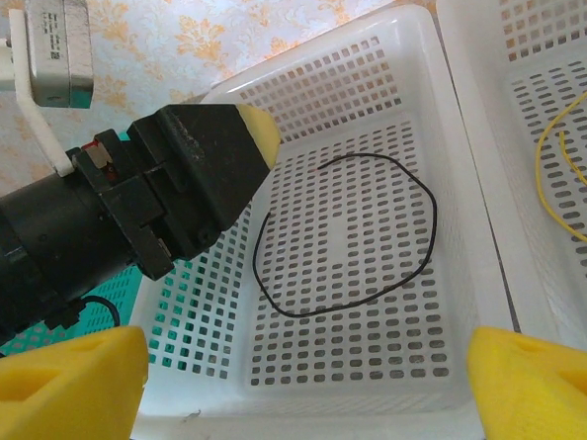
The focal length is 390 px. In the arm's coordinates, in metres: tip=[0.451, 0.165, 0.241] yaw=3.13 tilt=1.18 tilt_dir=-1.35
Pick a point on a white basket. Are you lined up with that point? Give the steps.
White basket: pixel (530, 30)
Going straight down, the gripper lands at: (432, 416)
Error right in the picture: about 0.137 m
Error up in the picture: about 0.311 m
Picture right, in the arm's axes = (cos(yaw), sin(yaw)) = (cos(3.13), sin(3.13)) = (-1.000, 0.012)
Picture up, in the arm's axes = (-sin(yaw), cos(yaw)) = (-0.012, -1.000)
Move = error right * picture right + error up * picture up = 0.137 * (-1.000, 0.012) + 0.311 * (-0.012, -1.000) = (-0.141, -0.309) m
Goal = tip + move = (0.451, 0.165) + (-0.141, -0.309) = (0.310, -0.144) m
Length of the move = sqrt((-0.141)^2 + (-0.309)^2) = 0.340 m
Lined up (within 0.02 m)? 0.340 >= 0.02, so no
